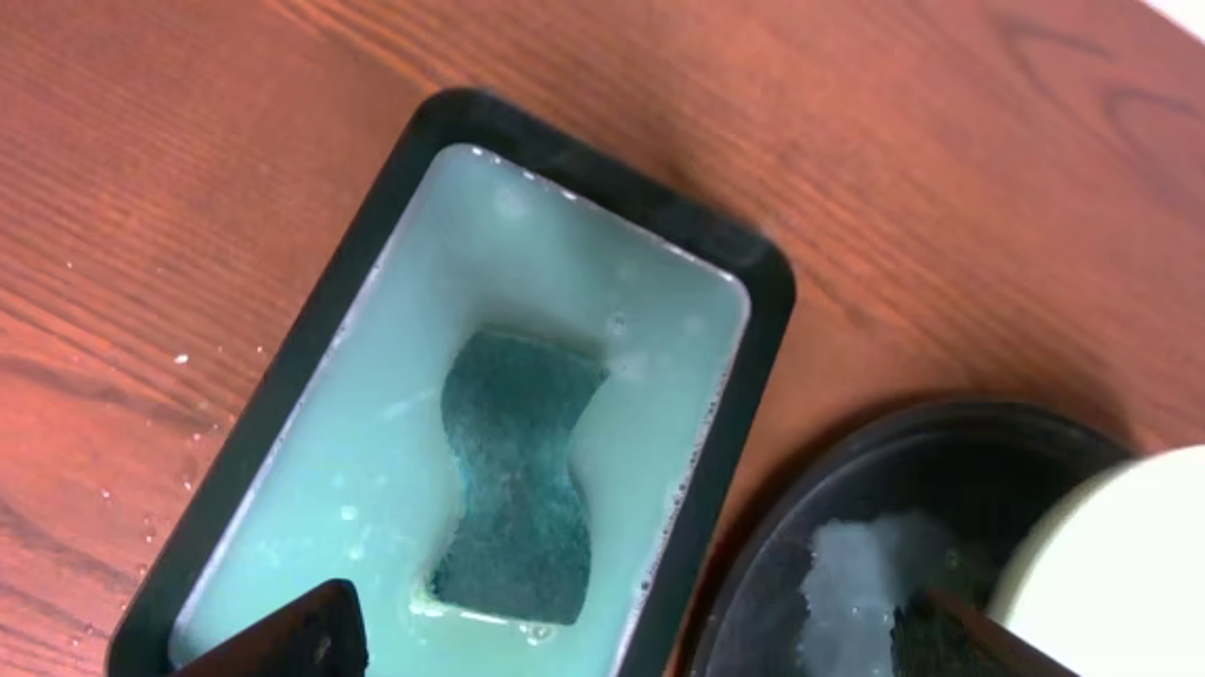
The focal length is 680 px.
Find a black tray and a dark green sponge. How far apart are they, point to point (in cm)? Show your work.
Black tray: at (462, 116), depth: about 30.8 cm
Dark green sponge: at (522, 384), depth: about 28.7 cm
Offset across the image: about 12.6 cm
Depth offset = 30.8 - 28.7 = 2.1 cm
Total distance = sqrt(offset across the image^2 + depth offset^2) = sqrt(12.6^2 + 2.1^2) = 12.8 cm
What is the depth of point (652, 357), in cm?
33.1
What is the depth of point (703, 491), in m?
0.32
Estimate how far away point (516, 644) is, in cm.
29.1
